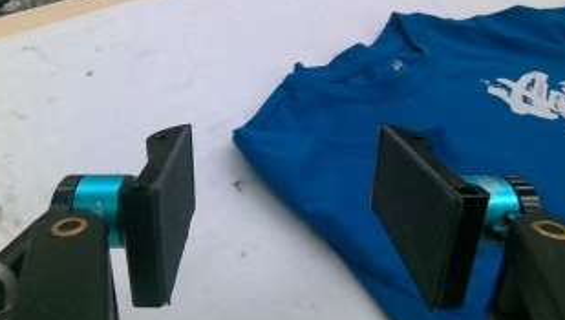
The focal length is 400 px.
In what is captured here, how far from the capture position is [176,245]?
0.087m

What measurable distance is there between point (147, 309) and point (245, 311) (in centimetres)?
4.4

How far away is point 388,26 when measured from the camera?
349 millimetres

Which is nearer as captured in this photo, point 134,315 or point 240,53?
point 134,315

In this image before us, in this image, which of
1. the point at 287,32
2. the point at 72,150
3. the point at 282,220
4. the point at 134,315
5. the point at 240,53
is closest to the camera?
the point at 134,315

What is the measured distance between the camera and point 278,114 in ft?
0.874

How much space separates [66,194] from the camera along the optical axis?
0.079m

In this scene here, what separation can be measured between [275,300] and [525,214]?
128mm

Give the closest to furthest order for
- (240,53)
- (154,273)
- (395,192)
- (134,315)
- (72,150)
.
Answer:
(154,273) < (395,192) < (134,315) < (72,150) < (240,53)

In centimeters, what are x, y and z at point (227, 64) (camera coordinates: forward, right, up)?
(30.7, -4.3, 7.4)

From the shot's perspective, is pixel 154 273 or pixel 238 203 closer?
pixel 154 273

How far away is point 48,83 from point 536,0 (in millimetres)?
469

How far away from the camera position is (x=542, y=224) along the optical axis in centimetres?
7.5

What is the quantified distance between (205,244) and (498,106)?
22.7 centimetres

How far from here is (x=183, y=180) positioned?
3.79 inches

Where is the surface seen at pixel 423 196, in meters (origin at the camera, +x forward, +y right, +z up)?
(0.088, 0.030, -0.008)

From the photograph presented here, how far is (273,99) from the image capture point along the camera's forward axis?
0.894ft

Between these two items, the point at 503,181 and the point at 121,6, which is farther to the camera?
the point at 121,6

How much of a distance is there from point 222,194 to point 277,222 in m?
0.035

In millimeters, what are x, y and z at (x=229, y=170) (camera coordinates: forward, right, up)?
(233, -32, -6)

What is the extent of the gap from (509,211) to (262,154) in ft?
0.478

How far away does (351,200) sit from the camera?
8.73 inches

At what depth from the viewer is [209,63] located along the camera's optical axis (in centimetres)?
30.6
